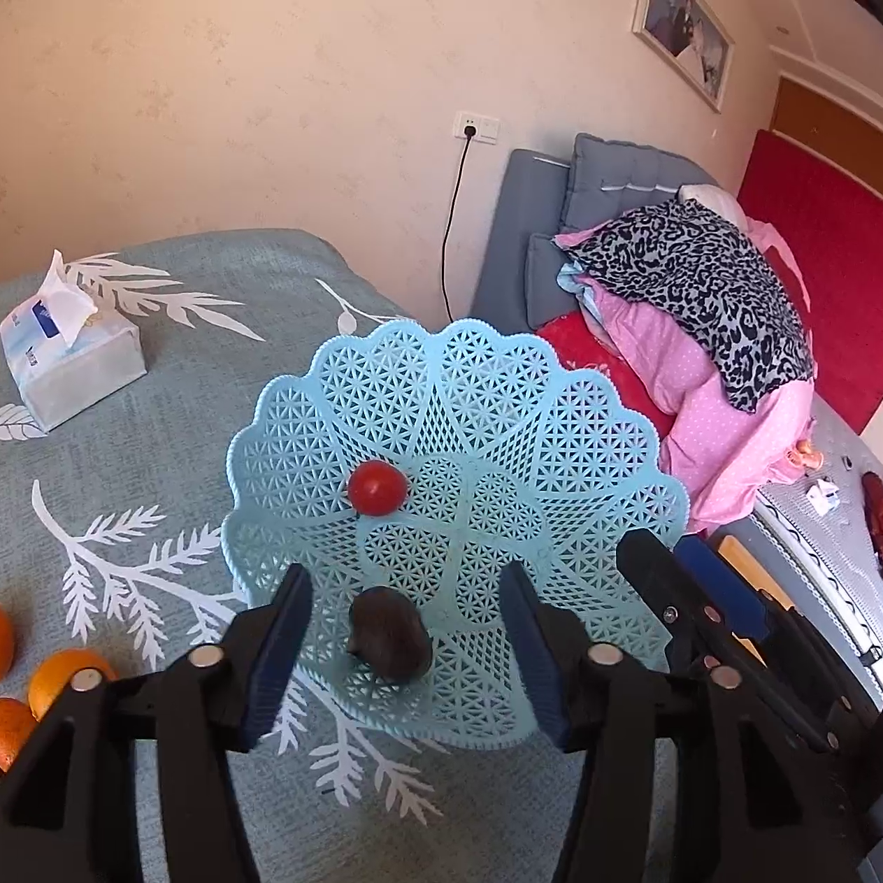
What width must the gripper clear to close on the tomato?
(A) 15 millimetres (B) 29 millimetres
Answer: B
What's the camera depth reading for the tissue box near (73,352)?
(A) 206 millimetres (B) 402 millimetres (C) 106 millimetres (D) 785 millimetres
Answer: A
